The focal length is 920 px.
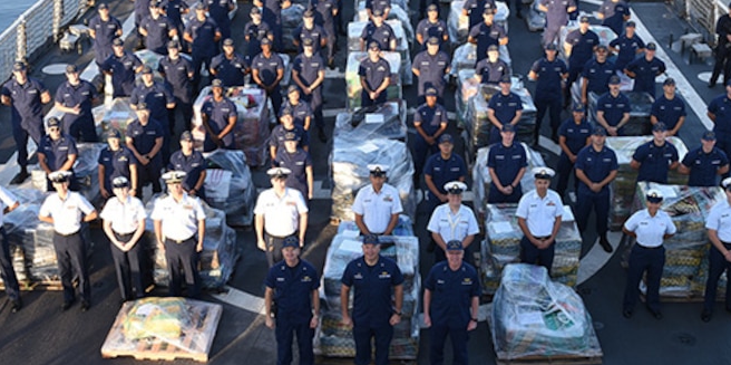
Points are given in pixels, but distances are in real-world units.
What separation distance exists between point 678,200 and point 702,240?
21.5 inches

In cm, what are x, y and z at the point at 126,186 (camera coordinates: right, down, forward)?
(-267, 5, 1033)

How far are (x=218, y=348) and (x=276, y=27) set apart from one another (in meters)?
9.23

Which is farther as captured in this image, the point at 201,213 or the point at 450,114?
the point at 450,114

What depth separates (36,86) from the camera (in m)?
13.5

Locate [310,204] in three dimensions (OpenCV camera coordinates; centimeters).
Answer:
(-79, 32, 1322)

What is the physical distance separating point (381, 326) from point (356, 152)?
3989mm

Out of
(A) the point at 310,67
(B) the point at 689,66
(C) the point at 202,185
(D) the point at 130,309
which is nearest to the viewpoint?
(D) the point at 130,309

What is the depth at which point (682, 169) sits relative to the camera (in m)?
12.0

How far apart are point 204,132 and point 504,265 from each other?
518 centimetres

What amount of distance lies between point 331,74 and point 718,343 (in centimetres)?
1028

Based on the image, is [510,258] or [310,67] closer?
[510,258]

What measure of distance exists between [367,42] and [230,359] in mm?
7821

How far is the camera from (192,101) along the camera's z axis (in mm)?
16059

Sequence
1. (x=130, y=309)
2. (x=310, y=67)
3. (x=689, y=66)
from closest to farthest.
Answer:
1. (x=130, y=309)
2. (x=310, y=67)
3. (x=689, y=66)

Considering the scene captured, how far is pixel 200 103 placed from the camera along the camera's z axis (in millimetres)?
14096

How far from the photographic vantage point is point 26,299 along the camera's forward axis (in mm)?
11172

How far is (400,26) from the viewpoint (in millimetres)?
17446

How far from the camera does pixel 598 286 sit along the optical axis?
1139 centimetres

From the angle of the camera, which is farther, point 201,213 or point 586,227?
point 586,227

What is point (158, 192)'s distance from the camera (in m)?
13.6

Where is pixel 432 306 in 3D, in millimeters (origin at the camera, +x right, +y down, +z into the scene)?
(661, 1210, 8998)

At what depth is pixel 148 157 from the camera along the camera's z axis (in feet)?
42.2
